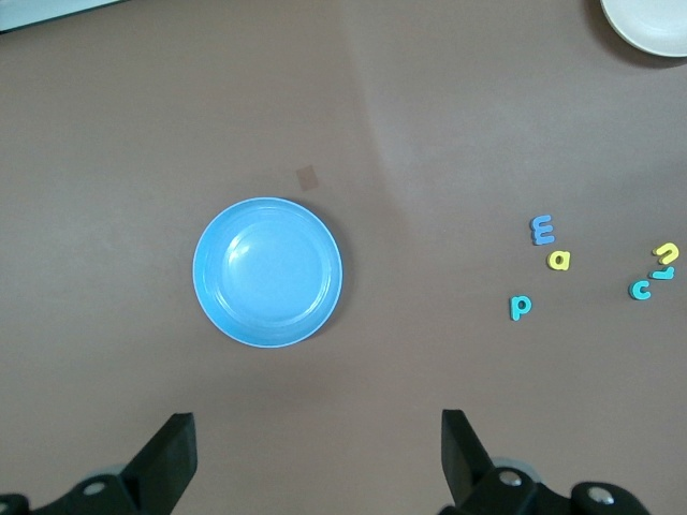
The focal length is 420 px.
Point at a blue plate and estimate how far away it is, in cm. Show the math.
Pixel: (268, 273)
Opposite edges: (267, 197), (267, 347)
Apparent size = 347 - 197 = 150 px
Actual size ≈ 19.8 cm
Depth = focal length × actual size / apparent size = 420 × 19.8 / 150 = 55.4 cm
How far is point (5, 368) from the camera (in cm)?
60.5
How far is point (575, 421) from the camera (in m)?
0.56
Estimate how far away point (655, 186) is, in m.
0.53
